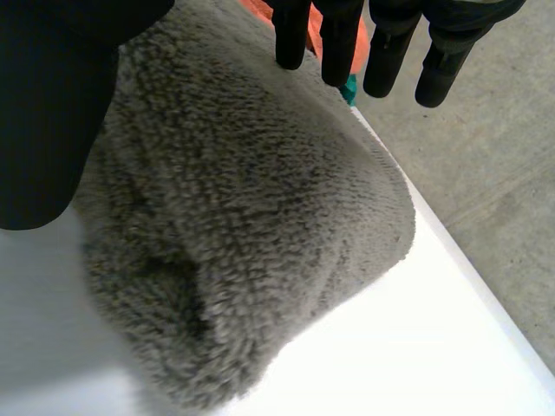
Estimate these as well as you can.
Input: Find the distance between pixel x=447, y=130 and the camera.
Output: 67.4cm
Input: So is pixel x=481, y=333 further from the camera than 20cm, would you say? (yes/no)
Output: yes
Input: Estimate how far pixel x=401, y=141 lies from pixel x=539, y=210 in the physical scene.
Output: 27.8cm
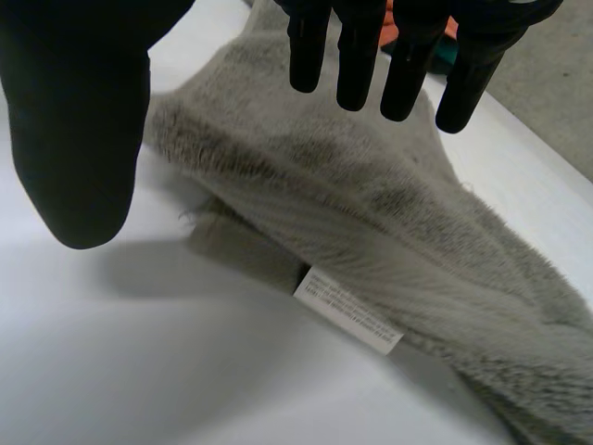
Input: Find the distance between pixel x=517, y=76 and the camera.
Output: 71.3cm
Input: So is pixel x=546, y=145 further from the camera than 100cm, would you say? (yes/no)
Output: no
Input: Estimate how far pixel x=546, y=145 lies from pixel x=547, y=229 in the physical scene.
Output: 42.1cm
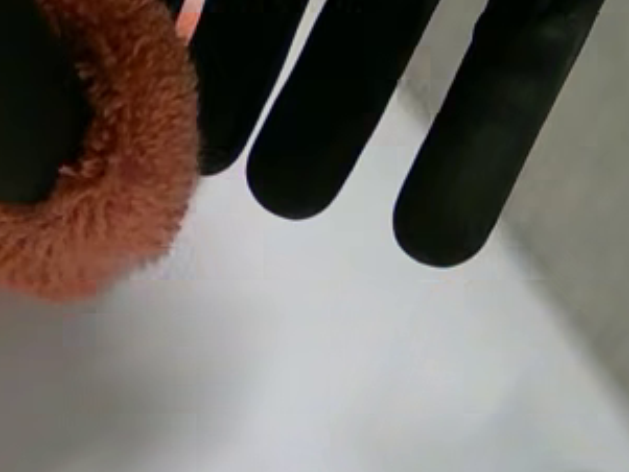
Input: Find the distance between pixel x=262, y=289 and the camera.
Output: 28.9cm
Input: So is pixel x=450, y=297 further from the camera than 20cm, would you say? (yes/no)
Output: yes
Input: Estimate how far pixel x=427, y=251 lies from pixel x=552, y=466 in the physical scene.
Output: 33.4cm
